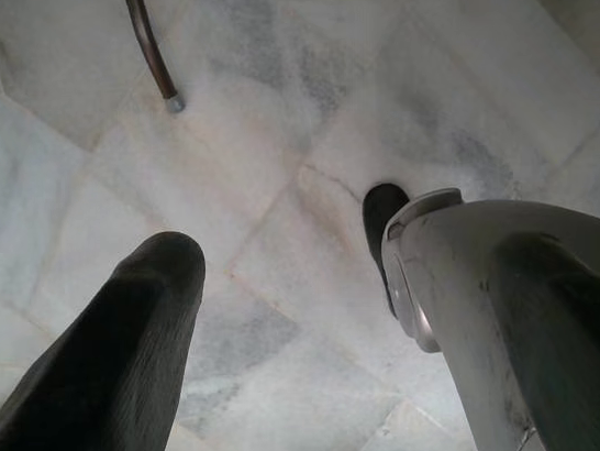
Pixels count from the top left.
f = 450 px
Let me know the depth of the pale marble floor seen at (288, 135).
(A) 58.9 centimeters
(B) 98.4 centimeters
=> (A) 58.9 centimeters
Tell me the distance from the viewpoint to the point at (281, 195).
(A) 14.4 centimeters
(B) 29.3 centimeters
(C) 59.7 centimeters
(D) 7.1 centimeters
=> (C) 59.7 centimeters
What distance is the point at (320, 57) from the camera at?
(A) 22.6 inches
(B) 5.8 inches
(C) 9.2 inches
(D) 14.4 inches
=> (A) 22.6 inches
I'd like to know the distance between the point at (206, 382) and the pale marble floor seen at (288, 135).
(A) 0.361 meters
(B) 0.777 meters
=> (A) 0.361 meters
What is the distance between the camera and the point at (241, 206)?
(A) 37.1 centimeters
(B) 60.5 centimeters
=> (B) 60.5 centimeters
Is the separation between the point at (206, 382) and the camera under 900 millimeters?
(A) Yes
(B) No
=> (A) Yes
